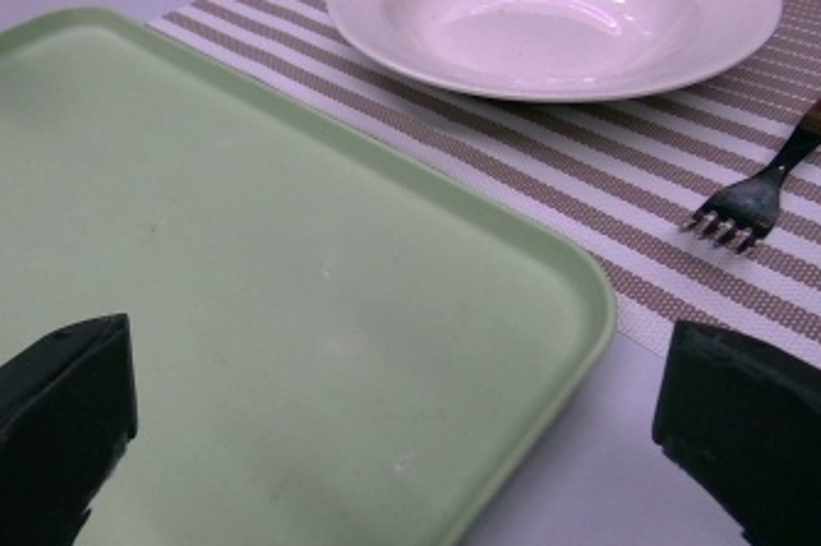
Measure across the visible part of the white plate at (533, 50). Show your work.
Real size ≈ 15.8 cm
Opposite edges: (361, 50), (756, 50)
Apparent size = 756 - 361 = 395 px
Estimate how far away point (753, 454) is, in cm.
7.2
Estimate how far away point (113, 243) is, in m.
0.22
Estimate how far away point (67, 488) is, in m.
0.07
